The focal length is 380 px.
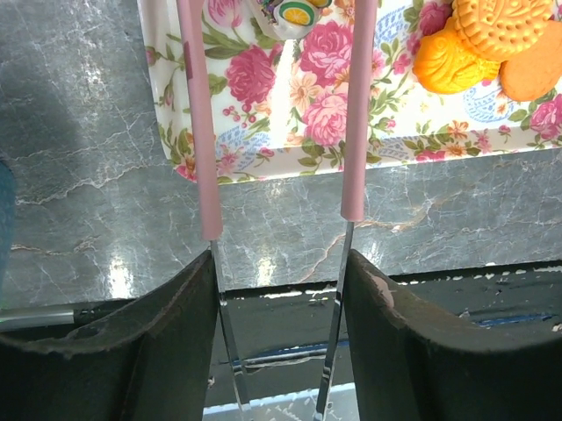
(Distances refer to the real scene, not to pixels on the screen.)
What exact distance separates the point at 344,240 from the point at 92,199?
0.152 meters

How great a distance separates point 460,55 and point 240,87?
10.7 cm

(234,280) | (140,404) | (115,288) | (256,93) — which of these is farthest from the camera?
(234,280)

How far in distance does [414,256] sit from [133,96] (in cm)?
21.5

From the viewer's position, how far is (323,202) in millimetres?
233

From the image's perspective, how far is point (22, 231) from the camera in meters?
0.196

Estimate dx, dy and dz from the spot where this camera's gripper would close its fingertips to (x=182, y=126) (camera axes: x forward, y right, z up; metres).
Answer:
(0.034, -0.047, 0.060)

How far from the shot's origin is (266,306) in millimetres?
267

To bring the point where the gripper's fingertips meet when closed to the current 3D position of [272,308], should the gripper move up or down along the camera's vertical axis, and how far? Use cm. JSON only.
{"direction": "down", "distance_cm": 5.0}

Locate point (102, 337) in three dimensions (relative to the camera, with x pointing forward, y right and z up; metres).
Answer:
(0.072, -0.034, -0.024)

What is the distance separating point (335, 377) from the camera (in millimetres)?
330

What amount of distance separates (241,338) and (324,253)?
0.088m

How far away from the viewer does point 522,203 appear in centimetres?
28.0

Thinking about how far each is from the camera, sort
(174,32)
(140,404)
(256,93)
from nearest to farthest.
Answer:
(140,404)
(174,32)
(256,93)

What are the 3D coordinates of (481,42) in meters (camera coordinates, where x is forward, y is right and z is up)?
(0.171, 0.092, 0.077)

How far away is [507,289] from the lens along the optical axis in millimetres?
334

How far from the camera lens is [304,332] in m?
0.291

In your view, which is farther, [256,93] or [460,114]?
[460,114]

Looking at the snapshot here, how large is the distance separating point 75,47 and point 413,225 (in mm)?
221

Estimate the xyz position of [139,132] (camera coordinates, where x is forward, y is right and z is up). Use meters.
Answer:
(0.184, -0.069, 0.038)

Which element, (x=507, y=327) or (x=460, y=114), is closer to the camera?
(x=460, y=114)

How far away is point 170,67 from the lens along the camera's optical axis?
0.546 ft

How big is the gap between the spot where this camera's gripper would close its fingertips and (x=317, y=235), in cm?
10.0

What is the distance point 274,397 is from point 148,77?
27.2 centimetres

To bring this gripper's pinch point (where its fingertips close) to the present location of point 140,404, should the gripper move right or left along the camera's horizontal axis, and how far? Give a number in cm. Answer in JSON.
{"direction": "left", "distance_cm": 2.3}

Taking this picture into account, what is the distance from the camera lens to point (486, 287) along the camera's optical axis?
323mm

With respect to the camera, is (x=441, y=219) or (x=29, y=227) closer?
(x=29, y=227)
